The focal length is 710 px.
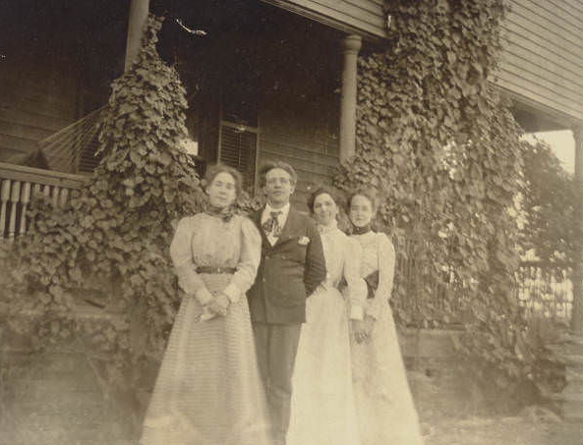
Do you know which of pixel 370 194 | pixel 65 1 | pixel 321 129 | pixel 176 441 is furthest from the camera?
pixel 321 129

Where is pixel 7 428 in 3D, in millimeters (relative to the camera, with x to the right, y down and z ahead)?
(-1917, 1392, 4788)

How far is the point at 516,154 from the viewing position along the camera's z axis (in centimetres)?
944

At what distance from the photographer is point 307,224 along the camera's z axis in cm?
479

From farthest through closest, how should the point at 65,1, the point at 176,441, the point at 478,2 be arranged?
the point at 478,2
the point at 65,1
the point at 176,441

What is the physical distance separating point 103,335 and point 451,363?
4.36m

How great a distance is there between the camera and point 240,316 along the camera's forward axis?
14.9 feet

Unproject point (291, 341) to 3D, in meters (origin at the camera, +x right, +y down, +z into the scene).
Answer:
(0.00, 0.79, 4.69)

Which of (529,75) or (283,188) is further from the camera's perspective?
(529,75)

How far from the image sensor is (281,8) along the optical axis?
7.42 meters

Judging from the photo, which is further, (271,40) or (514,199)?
(514,199)

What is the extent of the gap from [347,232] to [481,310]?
2748 mm

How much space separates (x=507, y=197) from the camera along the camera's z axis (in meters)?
9.41

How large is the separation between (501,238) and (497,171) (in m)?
0.88

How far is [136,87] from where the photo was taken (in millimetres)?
5796

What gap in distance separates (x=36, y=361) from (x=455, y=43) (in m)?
6.31

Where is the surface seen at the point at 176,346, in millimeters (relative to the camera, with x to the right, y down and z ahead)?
(-732, 788, 4510)

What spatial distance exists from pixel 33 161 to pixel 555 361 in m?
6.29

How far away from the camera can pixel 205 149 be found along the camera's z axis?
9441mm

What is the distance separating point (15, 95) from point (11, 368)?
369 cm

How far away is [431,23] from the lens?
861 centimetres

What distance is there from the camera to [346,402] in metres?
4.97

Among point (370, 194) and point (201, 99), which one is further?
point (201, 99)
